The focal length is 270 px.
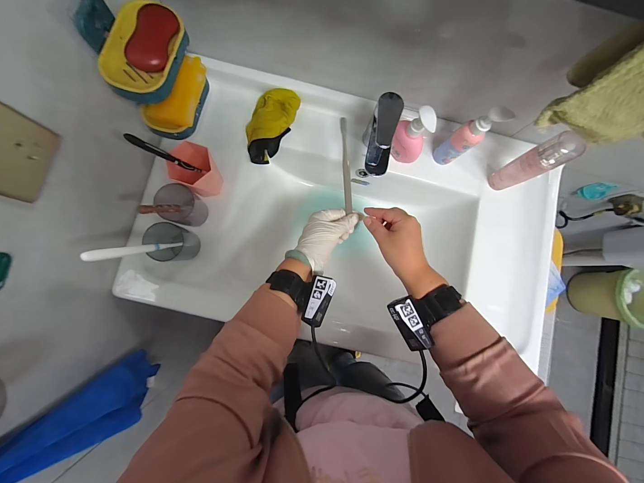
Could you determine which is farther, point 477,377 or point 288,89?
point 288,89

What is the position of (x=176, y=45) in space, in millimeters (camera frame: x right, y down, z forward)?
(-189, -256, 357)

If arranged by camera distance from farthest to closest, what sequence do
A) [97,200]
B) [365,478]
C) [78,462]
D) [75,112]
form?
[78,462]
[97,200]
[75,112]
[365,478]

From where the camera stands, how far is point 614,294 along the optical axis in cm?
123.9

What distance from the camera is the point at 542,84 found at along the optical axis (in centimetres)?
47.9

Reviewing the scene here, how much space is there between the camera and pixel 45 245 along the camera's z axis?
34.9 centimetres

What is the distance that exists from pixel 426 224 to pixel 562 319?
1287mm

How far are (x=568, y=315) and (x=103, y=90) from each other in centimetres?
188.0

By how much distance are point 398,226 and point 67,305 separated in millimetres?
494

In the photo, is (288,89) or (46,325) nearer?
(46,325)

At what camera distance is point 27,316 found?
34.3cm

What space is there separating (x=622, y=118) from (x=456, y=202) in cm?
26.6

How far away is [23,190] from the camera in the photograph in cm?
30.5

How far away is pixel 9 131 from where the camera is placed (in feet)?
0.908

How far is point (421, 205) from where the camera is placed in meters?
0.601

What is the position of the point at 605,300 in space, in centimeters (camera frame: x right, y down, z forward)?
(133.9, 27.8, 129.9)

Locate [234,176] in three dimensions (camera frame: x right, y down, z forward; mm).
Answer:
(-176, -130, 548)

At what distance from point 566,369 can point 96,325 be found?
189.4cm

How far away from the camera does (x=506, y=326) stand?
0.552m

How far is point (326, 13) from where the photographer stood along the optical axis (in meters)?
0.507

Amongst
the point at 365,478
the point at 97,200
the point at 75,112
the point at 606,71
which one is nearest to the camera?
the point at 365,478

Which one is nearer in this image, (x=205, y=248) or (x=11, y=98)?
(x=11, y=98)

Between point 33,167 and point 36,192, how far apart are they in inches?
1.19
